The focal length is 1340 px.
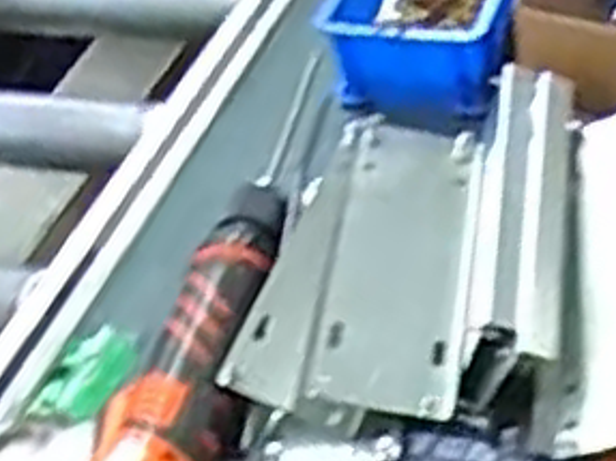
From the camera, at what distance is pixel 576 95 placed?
639mm

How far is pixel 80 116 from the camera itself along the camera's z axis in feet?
2.902

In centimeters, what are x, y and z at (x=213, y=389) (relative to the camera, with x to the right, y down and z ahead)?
(-3.9, 6.8, 58.2)

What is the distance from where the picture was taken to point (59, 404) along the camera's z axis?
622 millimetres

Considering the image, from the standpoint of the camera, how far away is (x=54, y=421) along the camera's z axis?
0.620 meters

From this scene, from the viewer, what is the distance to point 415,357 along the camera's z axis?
588 millimetres

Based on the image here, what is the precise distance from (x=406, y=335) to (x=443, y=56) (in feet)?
0.615

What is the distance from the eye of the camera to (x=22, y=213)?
1.166 metres

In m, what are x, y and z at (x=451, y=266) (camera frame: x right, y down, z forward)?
(0.067, 0.017, 0.626)

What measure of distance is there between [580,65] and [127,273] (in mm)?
249

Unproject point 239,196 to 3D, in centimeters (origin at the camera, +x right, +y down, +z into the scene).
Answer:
(-3.4, -1.8, 70.2)

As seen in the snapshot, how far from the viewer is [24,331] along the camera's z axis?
0.713 meters

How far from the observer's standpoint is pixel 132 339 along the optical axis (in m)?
0.655

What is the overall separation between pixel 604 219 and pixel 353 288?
11.9cm

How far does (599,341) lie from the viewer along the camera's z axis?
21.77 inches

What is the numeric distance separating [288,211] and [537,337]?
0.171m
